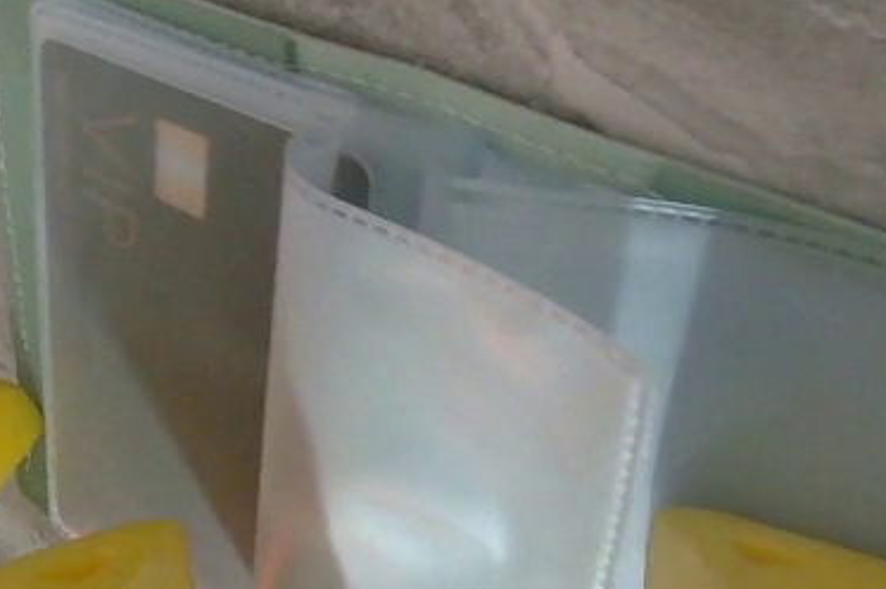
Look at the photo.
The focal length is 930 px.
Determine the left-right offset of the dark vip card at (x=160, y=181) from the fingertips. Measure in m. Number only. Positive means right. -0.032
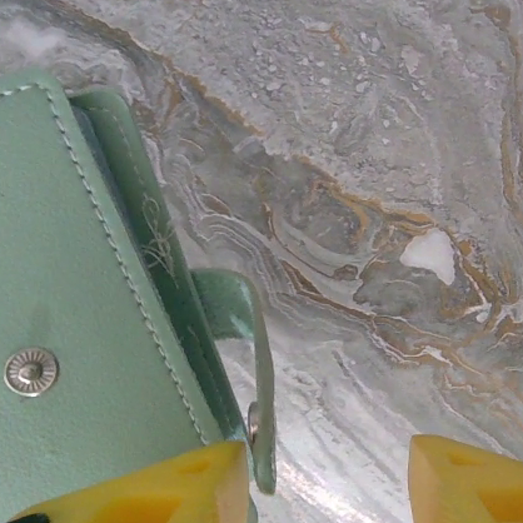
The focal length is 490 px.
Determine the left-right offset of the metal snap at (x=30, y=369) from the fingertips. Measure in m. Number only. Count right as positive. -0.058
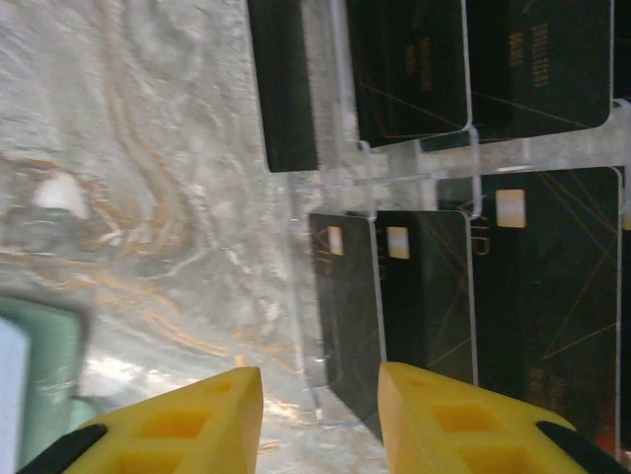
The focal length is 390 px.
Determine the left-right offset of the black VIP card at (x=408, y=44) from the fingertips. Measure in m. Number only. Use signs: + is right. 0.027
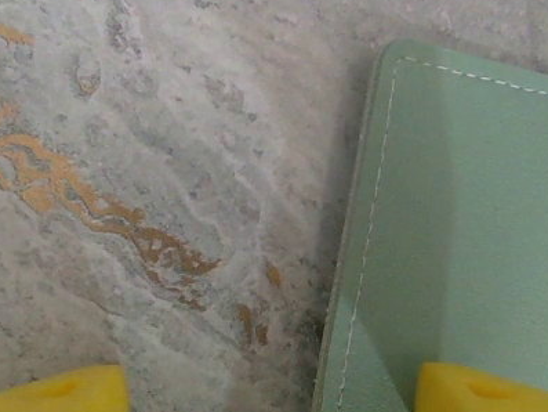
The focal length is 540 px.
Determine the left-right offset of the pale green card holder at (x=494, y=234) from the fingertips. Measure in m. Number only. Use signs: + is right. 0.041
